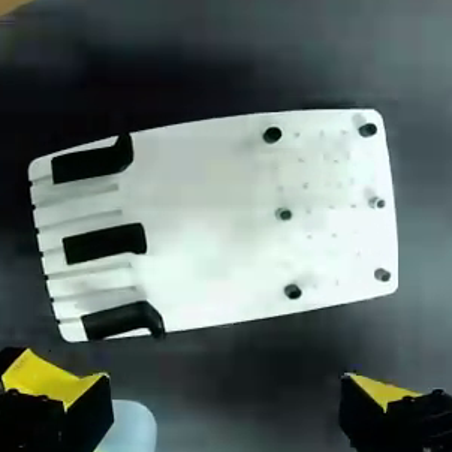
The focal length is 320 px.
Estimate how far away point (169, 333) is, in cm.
25.4
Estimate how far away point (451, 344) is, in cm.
28.2
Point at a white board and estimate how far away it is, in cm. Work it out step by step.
Position in the image: (249, 219)
Edges: (202, 122), (231, 322)
Size in the image = sqrt((231 - 202)^2 + (322 - 122)^2) = 202 px
Actual size ≈ 15.7 cm
Distance = focal length * actual size / size in the image = 320 * 15.7 / 202 = 24.9 cm
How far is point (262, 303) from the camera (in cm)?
24.9
